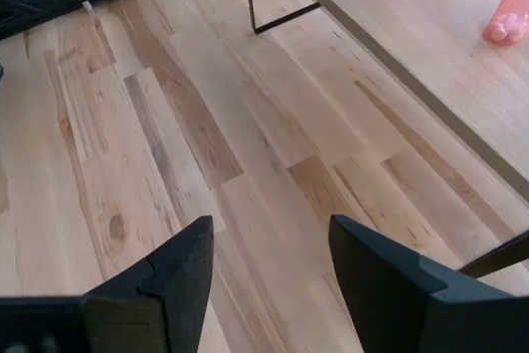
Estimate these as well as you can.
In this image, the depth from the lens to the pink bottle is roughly twenty-two centimetres.
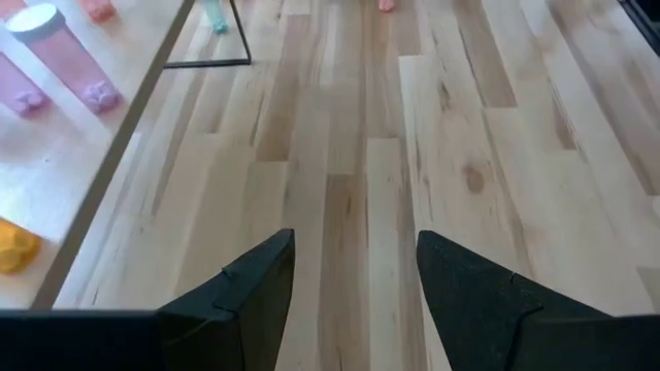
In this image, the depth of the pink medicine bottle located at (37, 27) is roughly eighteen centimetres.
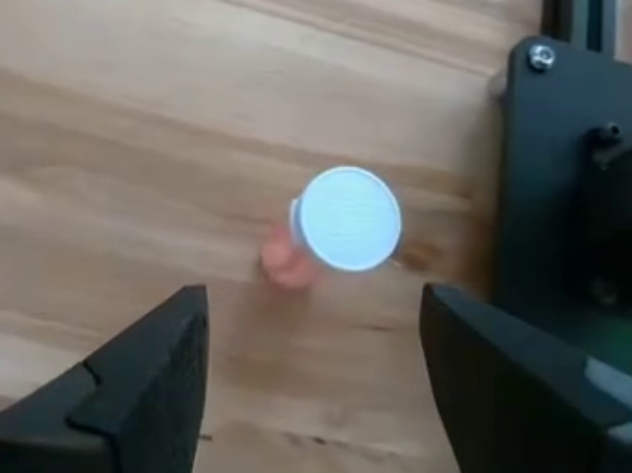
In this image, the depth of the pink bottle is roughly fifteen centimetres.
